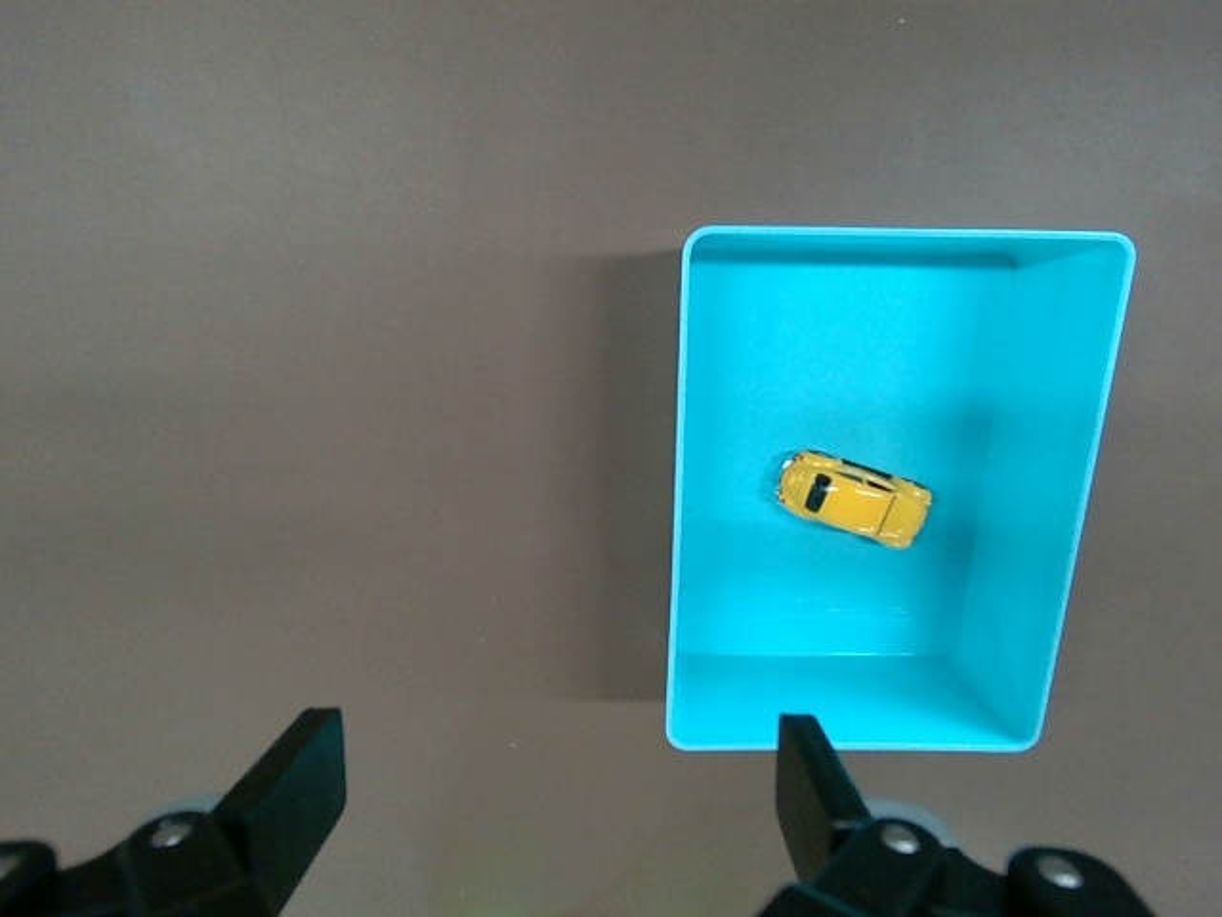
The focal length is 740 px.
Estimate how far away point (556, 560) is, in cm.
53.7
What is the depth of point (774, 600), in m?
0.55
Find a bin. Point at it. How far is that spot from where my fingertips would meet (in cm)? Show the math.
Where the fingertips would meet: pixel (567, 730), depth ≈ 16.4 cm
Bin: pixel (860, 721), depth ≈ 48.1 cm
Forward = object depth - fingertip depth = 48.1 - 16.4 = 31.7 cm
Right of the fingertips ≈ 17.1 cm
Down from the fingertips ≈ 11.0 cm
Total distance = √(forward² + right² + down²) = √(31.7² + 17.1² + 11.0²) = 37.7 cm
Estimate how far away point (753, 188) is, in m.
0.47
